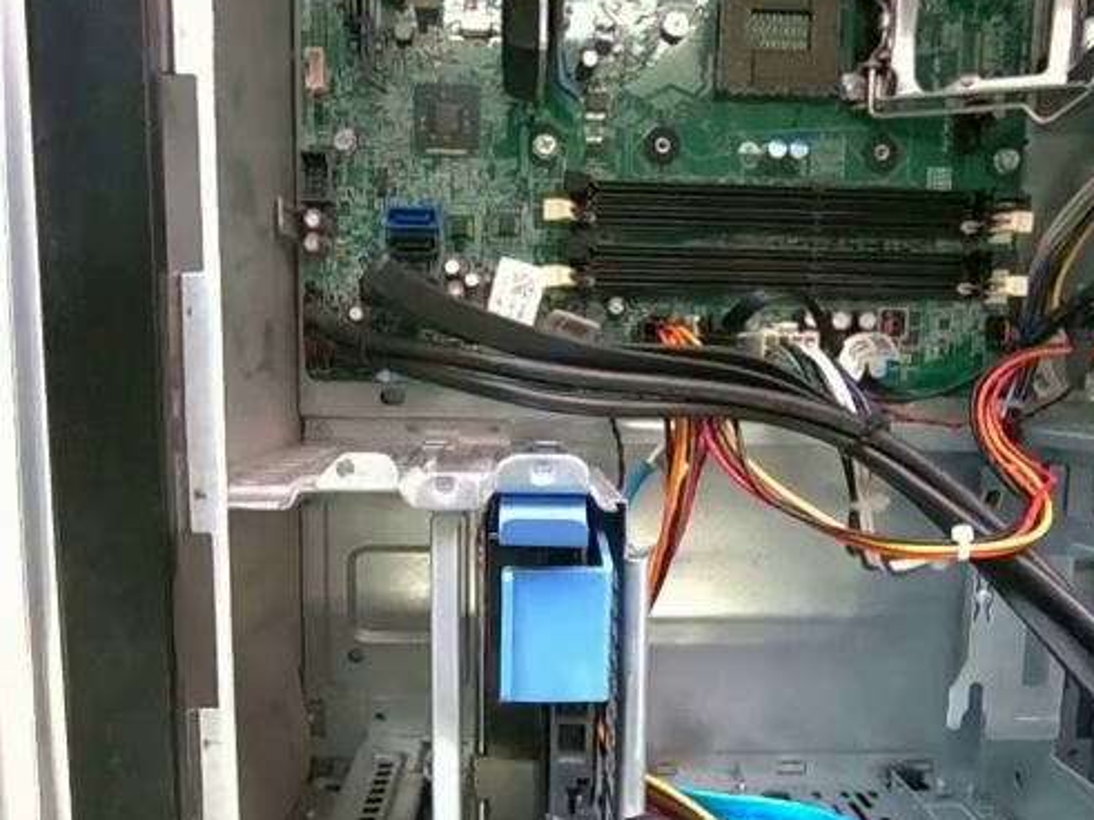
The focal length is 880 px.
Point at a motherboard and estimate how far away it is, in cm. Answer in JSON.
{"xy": [622, 119], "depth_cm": 29.4}
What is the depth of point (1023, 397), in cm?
29.8
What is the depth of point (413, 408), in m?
0.310
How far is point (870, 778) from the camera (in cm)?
34.0
